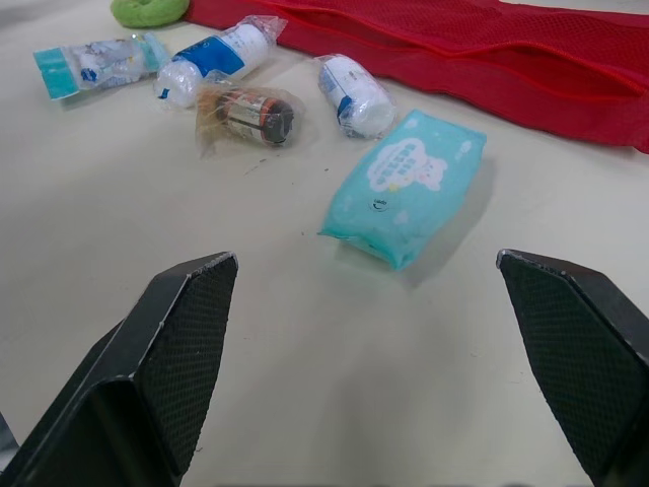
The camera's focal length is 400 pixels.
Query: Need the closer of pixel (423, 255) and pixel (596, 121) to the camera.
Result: Pixel (423, 255).
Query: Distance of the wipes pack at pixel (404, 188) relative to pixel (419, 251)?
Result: Around 0.031 m.
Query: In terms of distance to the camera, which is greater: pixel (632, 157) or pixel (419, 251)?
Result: Pixel (632, 157).
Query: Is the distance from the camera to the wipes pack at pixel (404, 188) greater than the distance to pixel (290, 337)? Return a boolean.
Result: True
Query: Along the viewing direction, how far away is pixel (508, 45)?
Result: Around 0.256 m.
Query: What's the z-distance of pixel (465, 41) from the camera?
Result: Around 0.299 m.
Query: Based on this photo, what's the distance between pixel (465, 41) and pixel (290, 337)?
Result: Around 0.267 m.
